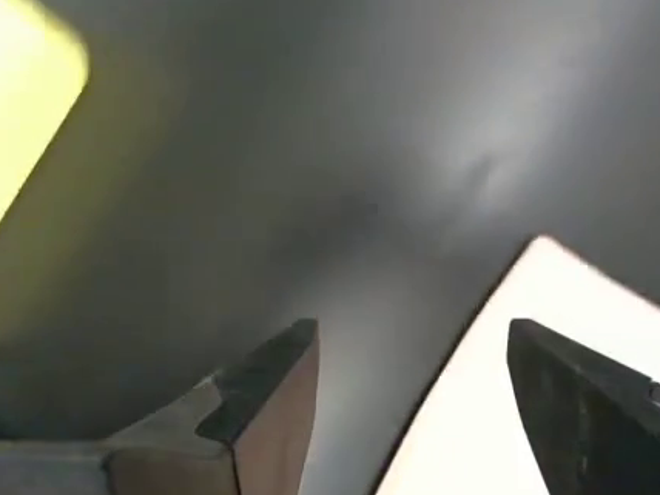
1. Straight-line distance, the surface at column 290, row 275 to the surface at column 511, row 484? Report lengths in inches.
5.4 inches
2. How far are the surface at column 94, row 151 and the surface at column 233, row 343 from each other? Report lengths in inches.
4.2 inches
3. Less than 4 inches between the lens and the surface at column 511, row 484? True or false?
false
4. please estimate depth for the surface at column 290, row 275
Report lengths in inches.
9.1 inches
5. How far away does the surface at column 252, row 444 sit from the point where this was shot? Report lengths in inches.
2.5 inches
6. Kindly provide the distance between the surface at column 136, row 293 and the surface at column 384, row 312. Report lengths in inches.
4.5 inches
